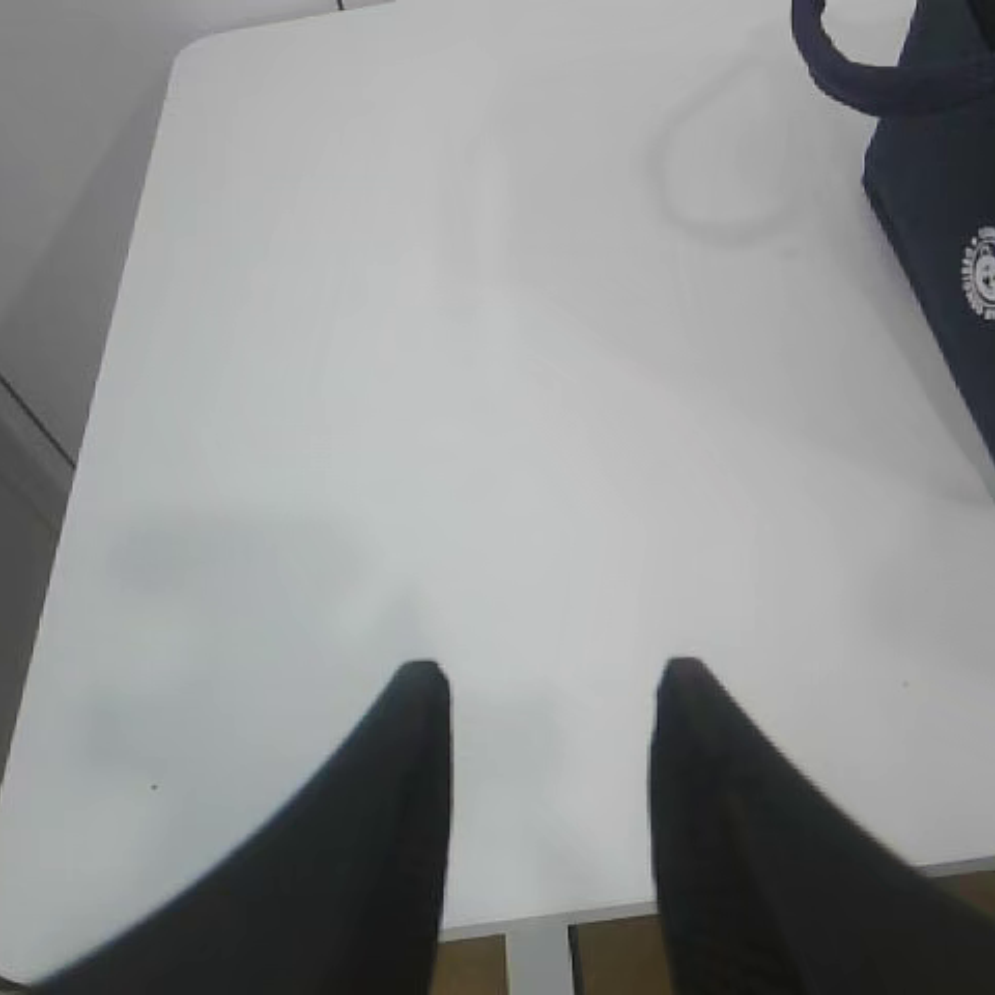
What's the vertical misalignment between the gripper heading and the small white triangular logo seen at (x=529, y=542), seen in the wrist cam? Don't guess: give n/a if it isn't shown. n/a
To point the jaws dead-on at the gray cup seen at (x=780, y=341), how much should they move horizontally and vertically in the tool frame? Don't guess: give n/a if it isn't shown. n/a
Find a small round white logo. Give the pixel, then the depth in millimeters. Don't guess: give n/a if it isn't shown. (x=989, y=272), 388 mm
